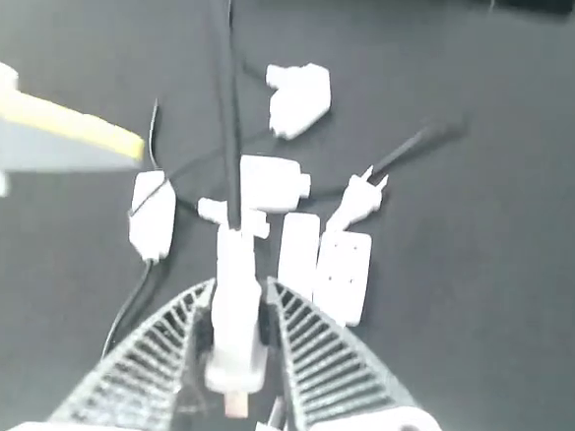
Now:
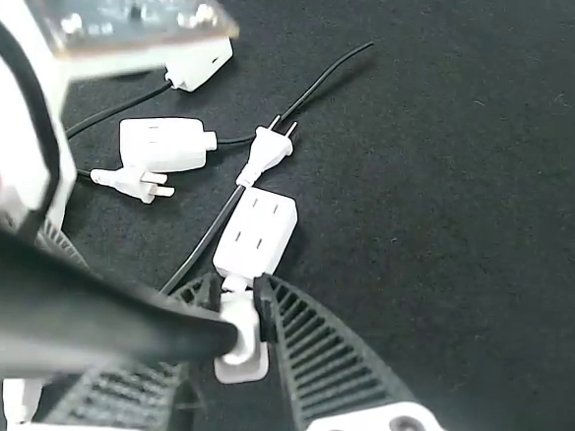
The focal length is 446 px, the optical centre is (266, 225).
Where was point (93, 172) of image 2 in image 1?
[200, 200]
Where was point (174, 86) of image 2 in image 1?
[276, 134]
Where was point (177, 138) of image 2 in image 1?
[279, 179]
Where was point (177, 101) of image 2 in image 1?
[278, 144]
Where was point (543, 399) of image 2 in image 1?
out of view
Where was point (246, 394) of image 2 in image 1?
hidden
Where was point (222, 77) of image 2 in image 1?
[320, 125]
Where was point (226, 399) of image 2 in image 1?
hidden
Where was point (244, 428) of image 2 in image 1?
out of view
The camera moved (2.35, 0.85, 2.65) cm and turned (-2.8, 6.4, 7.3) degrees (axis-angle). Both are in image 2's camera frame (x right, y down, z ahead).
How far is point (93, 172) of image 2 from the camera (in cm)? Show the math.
Match in image 1: (200, 200)
Lens distortion: small
With the camera's turn undone = (200, 200) rotated by (2.8, -6.4, -7.3) degrees = (144, 189)
Parallax in x = 144 - 93 = 51 px
Pixels from centre = 144 - 266 = -122 px
Depth = (focal length × move right - pixels from centre × move ahead) / parallax = (446 × 2.35 - (-122) × 2.65) / 51 = (1048.1 - (-323.3)) / 51 = 1371.4 / 51 = 26.9 cm
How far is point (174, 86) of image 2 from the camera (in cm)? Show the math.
Match in image 1: (276, 134)
Lens distortion: small
With the camera's turn undone = (276, 134) rotated by (2.8, -6.4, -7.3) degrees = (213, 113)
Parallax in x = 213 - 174 = 39 px
Pixels from centre = 213 - 266 = -53 px
Depth = (focal length × move right - pixels from centre × move ahead) / parallax = (446 × 2.35 - (-53) × 2.65) / 39 = (1048.1 - (-140.45)) / 39 = 1188.55 / 39 = 30.5 cm
